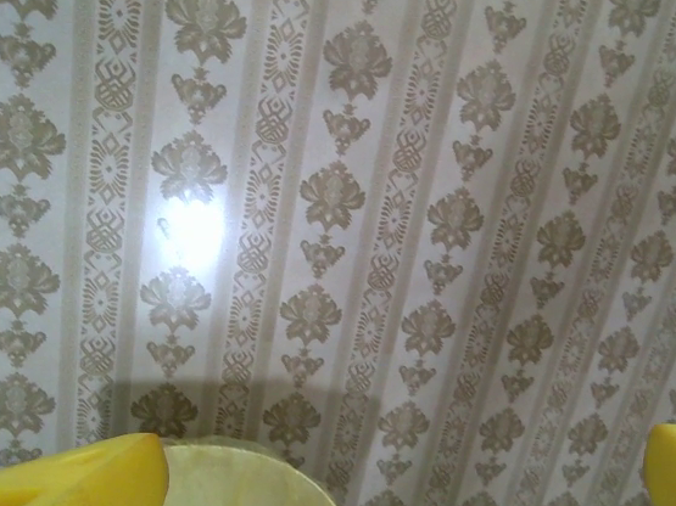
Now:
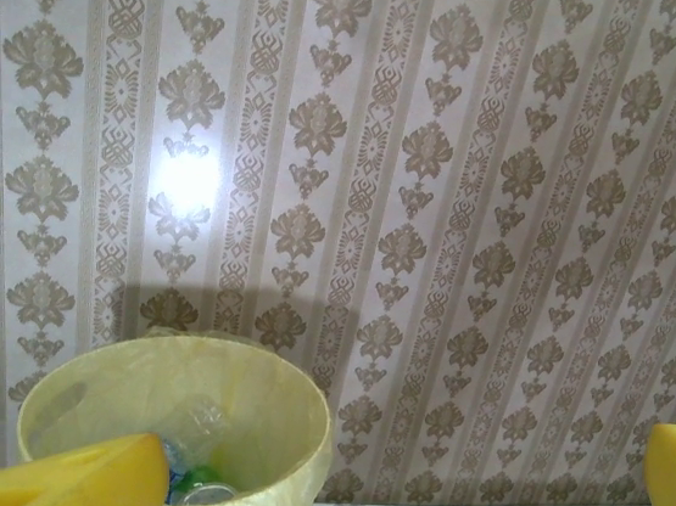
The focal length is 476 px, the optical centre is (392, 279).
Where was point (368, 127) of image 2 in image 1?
[389, 196]
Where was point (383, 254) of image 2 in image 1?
[406, 335]
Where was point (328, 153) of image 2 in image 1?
[344, 227]
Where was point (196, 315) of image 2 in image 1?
[196, 412]
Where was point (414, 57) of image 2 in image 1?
[440, 119]
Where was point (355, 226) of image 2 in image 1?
[375, 306]
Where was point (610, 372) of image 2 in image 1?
hidden
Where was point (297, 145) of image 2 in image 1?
[309, 220]
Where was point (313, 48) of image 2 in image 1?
[327, 113]
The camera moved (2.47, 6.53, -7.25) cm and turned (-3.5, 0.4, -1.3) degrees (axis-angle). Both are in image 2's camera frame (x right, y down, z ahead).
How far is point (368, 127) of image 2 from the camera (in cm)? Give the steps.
Same point in image 1: (389, 196)
Lens distortion: small
Corrected for the turn = (389, 196) rotated by (3.5, -0.4, 1.3) degrees = (388, 166)
Disparity in y = 166 - 127 = 39 px
Pixels from centre = 166 - 279 = -113 px
Depth = (focal length * move down - pixels from centre * move ahead) / disparity = (476 * 6.53 - (-113) * (-7.25)) / 39 = (3108.28 - 819.25) / 39 = 2289.03 / 39 = 58.7 cm
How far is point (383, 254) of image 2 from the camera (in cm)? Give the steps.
Same point in image 1: (406, 335)
Lens distortion: small
Corrected for the turn = (406, 335) rotated by (3.5, -0.4, 1.3) degrees = (402, 306)
Disparity in y = 306 - 254 = 52 px
Pixels from centre = 306 - 279 = 27 px
Depth = (focal length * move down - pixels from centre * move ahead) / disparity = (476 * 6.53 - 27 * (-7.25)) / 52 = (3108.28 - (-195.75)) / 52 = 3304.03 / 52 = 63.5 cm
